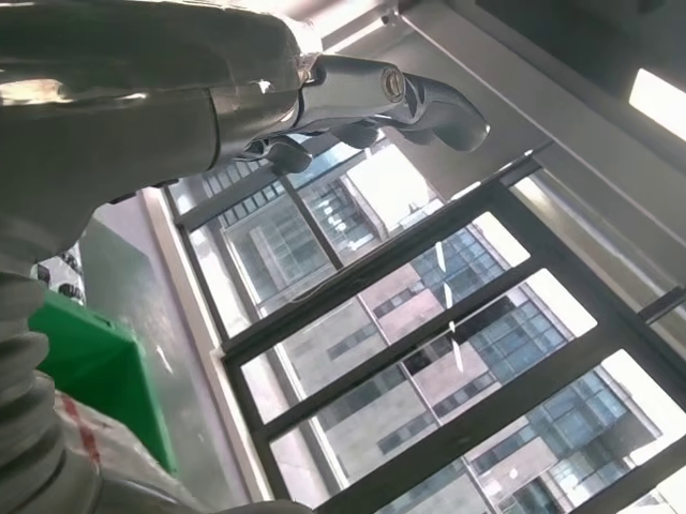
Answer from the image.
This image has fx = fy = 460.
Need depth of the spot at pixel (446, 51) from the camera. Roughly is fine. around 340 cm
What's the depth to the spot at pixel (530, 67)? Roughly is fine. around 308 cm
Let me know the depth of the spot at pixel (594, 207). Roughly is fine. around 274 cm
